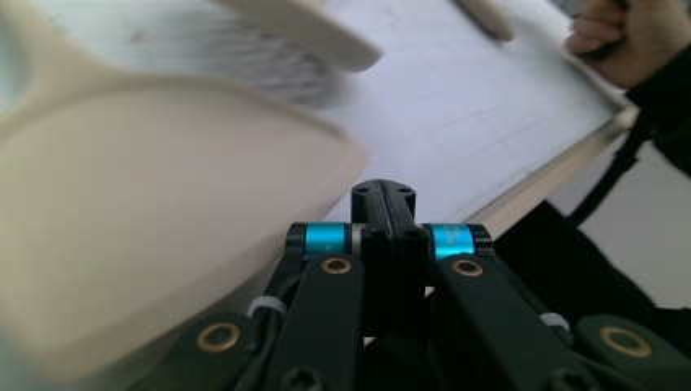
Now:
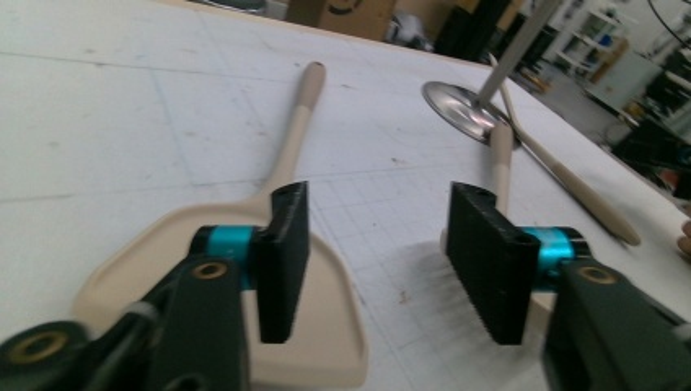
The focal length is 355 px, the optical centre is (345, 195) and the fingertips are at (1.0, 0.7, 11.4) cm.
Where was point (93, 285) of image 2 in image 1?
out of view
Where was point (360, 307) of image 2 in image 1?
[51, 35]
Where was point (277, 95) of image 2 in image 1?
out of view
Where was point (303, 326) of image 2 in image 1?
out of view
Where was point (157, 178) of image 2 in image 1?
out of view
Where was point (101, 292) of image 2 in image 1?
out of view
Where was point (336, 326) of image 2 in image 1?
out of view
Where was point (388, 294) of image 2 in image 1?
[113, 31]
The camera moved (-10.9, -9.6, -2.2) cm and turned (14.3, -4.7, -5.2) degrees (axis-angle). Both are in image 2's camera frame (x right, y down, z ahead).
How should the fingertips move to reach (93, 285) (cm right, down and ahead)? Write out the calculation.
In image 1: out of view, so can't triangulate
Depth ≈ 11.8 cm
Right of the camera ≈ -8.5 cm
Down from the camera ≈ 3.1 cm
Offset = (right, down, depth) − fingertips = (-8.5, 3.1, 11.8) − (1.0, 0.7, 11.4) = (-9.5, 2.4, 0.4) cm
Between the fingers? no
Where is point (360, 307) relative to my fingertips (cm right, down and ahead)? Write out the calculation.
In image 1: (51, 35)
Lens distortion: small
Corrected for the turn = (51, 35) rotated by (-14.3, 4.7, 5.2) degrees = (127, 118)
Shift in x = 127 − 360 = -233 px
Pixels from centre = 127 − 345 = -218 px
Depth = (focal length × move right − pixels from centre × move ahead) ÷ shift = (355 × (-10.9) − (-218) × (-2.2)) ÷ (-233) = (-3869.5 − 479.6) ÷ (-233) = -4349.1 ÷ (-233) = 18.7 cm
Right of the camera = (x − centre x) × depth ÷ focal length = (360 − 345) × 18.7 ÷ 355 = 0.8 cm
Down from the camera = (y − centre y) × depth ÷ focal length = (307 − 195) × 18.7 ÷ 355 = 5.9 cm
Offset = (right, down, depth) − fingertips = (0.8, 5.9, 18.7) − (1.0, 0.7, 11.4) = (-0.2, 5.2, 7.3) cm
Between the fingers? no
